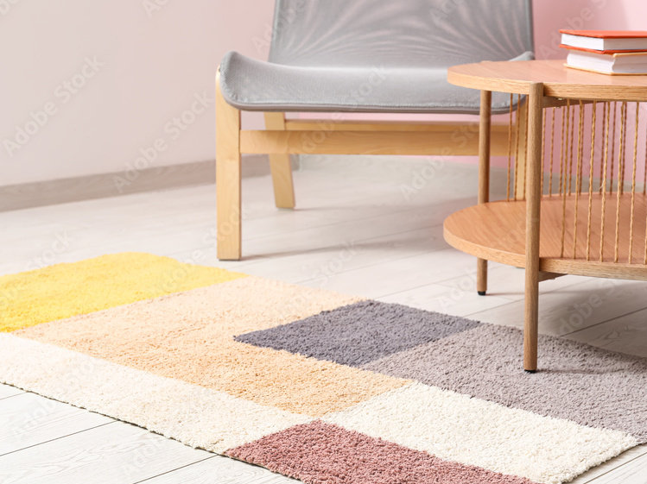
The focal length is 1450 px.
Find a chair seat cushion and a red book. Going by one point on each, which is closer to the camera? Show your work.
Chair seat cushion: at (346, 88), depth: about 281.7 cm
Red book: at (626, 40), depth: about 230.3 cm
Compare the depths: 230.3 < 281.7
Answer: red book
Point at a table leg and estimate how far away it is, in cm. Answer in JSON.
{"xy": [533, 225], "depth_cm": 220.1}
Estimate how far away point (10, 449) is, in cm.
196.8
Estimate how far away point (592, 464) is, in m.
1.909
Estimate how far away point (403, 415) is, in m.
2.048
